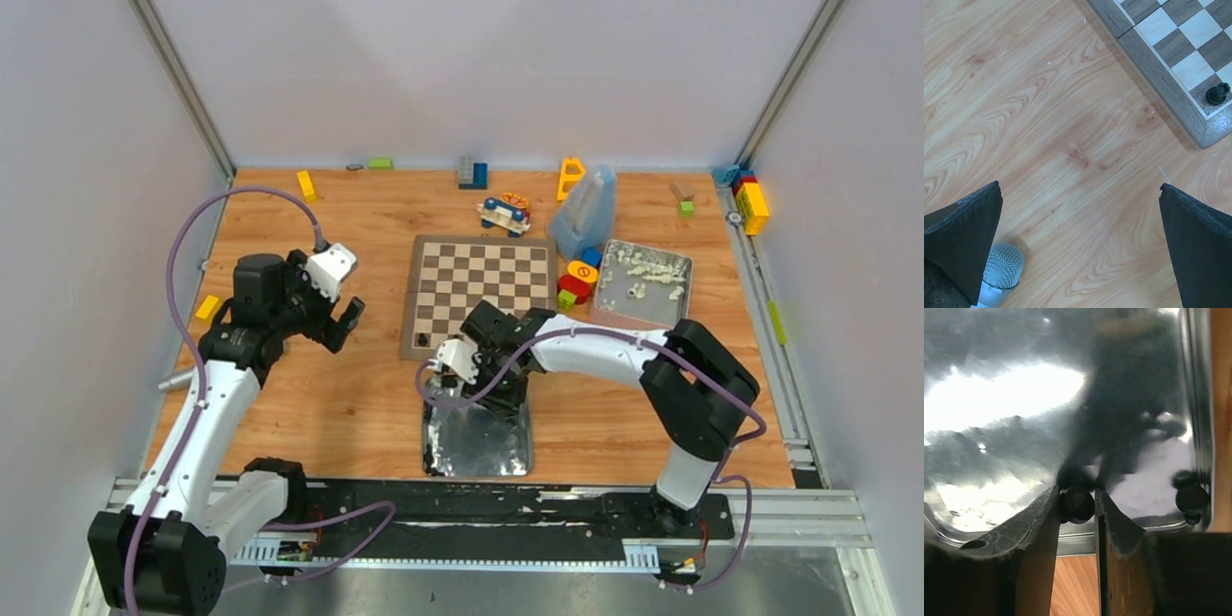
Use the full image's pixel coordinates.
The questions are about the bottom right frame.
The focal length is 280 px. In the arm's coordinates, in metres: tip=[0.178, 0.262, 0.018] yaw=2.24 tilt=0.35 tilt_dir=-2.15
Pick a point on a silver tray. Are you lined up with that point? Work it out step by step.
Silver tray: pixel (978, 404)
Going straight down, the gripper lands at: (1076, 493)
Error right in the image ≈ -0.044 m
Error up in the image ≈ 0.049 m
Image right, in the arm's axes = (cos(yaw), sin(yaw)) = (cos(2.24), sin(2.24)) = (-0.620, 0.784)
Image up, in the arm's axes = (-sin(yaw), cos(yaw)) = (-0.784, -0.620)
Move = error right × image right + error up × image up = -0.044 × (-0.620, 0.784) + 0.049 × (-0.784, -0.620) = (-0.011, -0.065) m
New position = tip + move = (0.178, 0.262) + (-0.011, -0.065) = (0.167, 0.197) m
Length of the move = √((-0.011)² + (-0.065)²) = 0.066 m
Lined up (within 0.02 m)? 0.066 ≥ 0.02, so no
